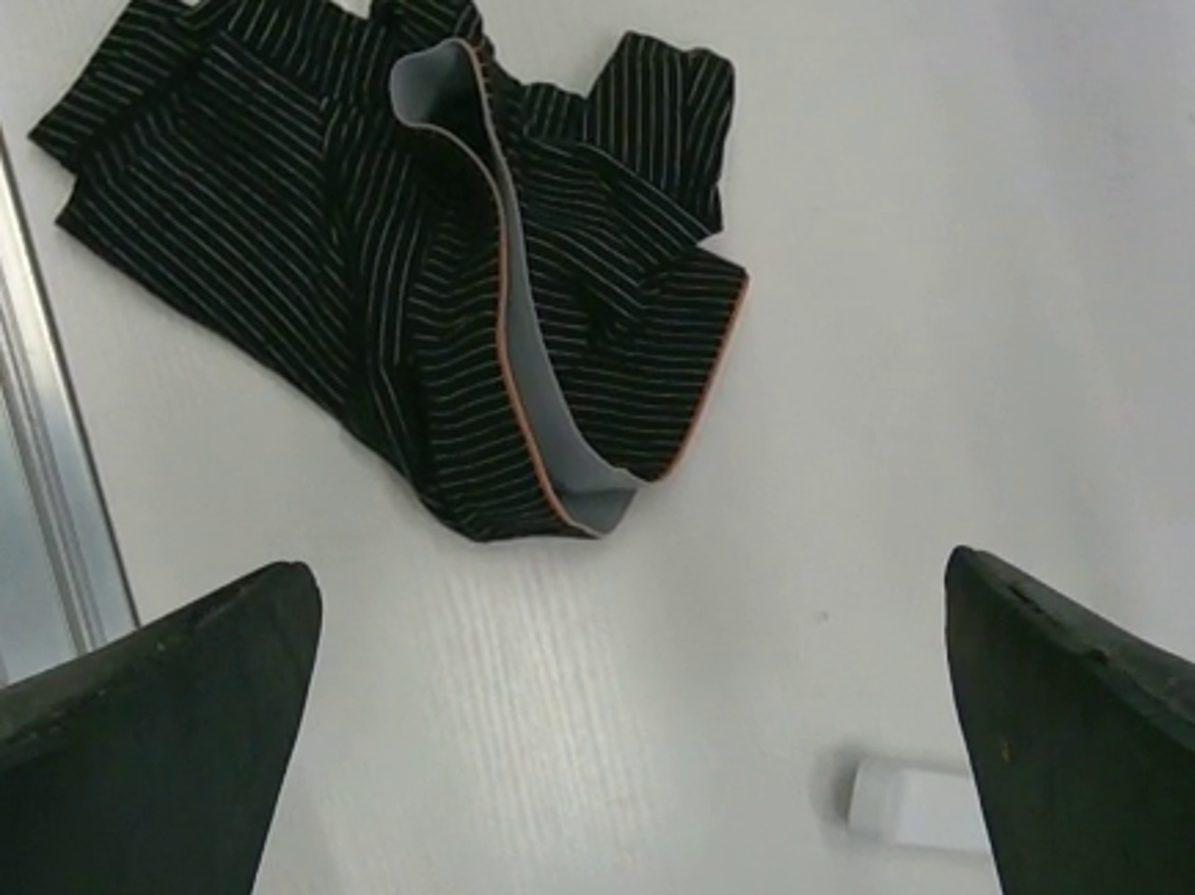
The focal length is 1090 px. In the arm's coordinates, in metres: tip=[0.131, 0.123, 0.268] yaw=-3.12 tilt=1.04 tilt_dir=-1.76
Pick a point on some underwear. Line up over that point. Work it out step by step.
Underwear: at (450, 240)
Where the gripper would land: (415, 584)
Offset right in the picture ≈ 0.004 m
Offset up in the picture ≈ 0.113 m
Picture right, in the arm's axes = (cos(yaw), sin(yaw)) = (cos(-3.12), sin(-3.12)) = (-1.000, -0.022)
Picture up, in the arm's axes = (-sin(yaw), cos(yaw)) = (0.022, -1.000)
Move = offset right * picture right + offset up * picture up = 0.004 * (-1.000, -0.022) + 0.113 * (0.022, -1.000) = (-0.002, -0.113) m
Target = tip + move = (0.131, 0.123) + (-0.002, -0.113) = (0.129, 0.010) m
Length of the move = sqrt((-0.002)^2 + (-0.113)^2) = 0.113 m
Lined up to begin with (within 0.02 m)? 0.113 >= 0.02, so no
